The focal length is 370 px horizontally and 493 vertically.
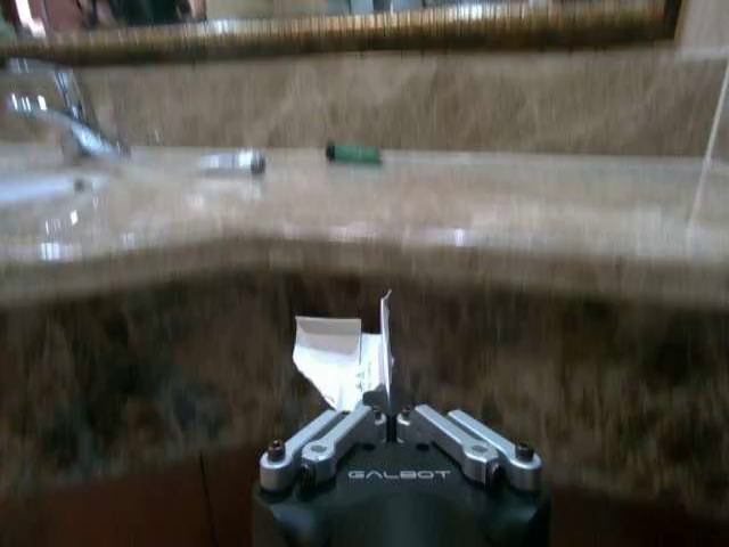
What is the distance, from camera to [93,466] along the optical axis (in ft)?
1.301

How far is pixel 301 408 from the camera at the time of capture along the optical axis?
39.1 centimetres

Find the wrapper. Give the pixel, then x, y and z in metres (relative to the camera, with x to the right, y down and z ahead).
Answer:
(340,358), at (-0.019, 0.040, 0.252)

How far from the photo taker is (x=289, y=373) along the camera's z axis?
1.225 feet
